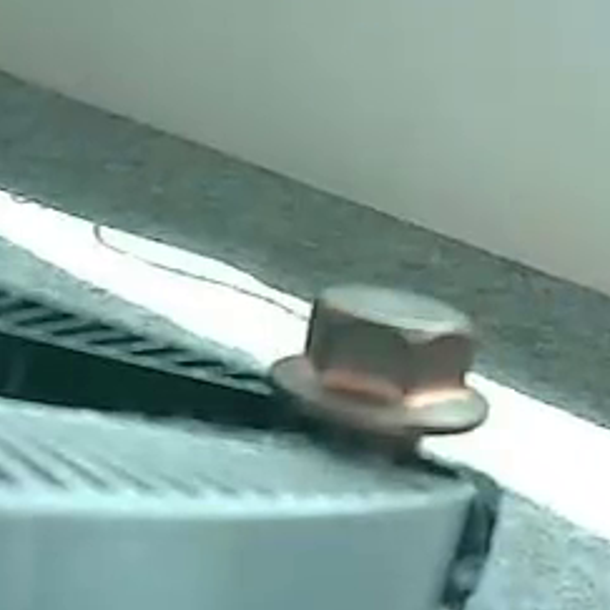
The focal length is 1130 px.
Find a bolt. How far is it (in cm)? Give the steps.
Pixel: (385, 365)
Edge pixels: (379, 289), (379, 438)
Size in pixels = 438 − 289 = 149 px
True size ≈ 1.4 cm
Distance from the camera = focal length × true size / size in pixels = 1130 × 1.4 / 149 = 10.6 cm
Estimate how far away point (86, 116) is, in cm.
61.3
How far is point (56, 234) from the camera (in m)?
0.490
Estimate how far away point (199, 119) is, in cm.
59.8
